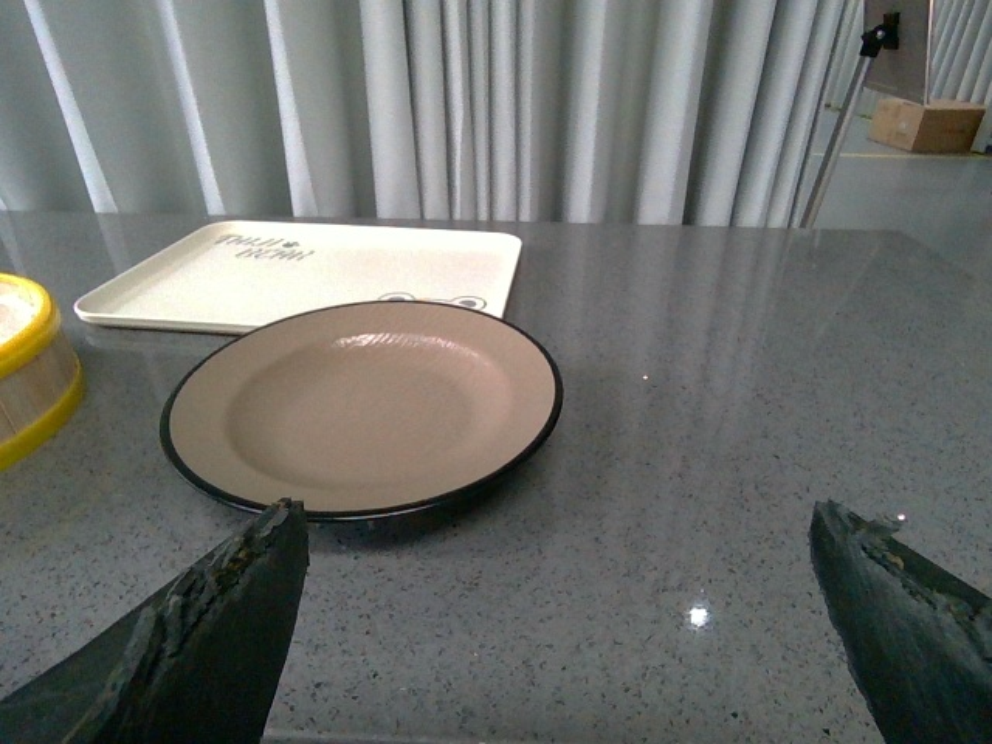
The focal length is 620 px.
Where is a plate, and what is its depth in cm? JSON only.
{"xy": [366, 408], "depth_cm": 39.2}
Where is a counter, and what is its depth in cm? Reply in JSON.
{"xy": [715, 467], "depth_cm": 37.0}
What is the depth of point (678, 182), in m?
0.766
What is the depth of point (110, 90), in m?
0.742
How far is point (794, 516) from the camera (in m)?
0.334
